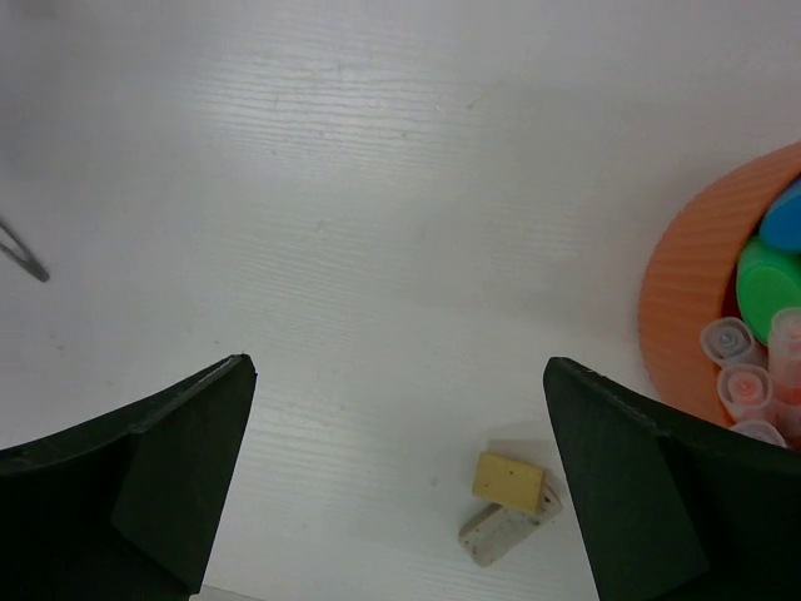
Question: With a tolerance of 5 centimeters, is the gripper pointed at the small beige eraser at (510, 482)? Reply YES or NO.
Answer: NO

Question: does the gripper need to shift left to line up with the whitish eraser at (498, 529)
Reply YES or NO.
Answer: NO

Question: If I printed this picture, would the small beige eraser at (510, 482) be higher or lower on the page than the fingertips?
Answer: Lower

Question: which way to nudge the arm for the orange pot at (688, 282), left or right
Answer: Right

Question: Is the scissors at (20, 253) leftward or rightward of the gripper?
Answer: Left

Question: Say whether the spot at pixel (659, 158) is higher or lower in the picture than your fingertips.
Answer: Higher

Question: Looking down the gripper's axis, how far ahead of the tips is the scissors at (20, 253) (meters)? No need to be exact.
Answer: Approximately 0.12 meters

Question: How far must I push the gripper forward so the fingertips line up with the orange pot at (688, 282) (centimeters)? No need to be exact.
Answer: Approximately 4 centimeters

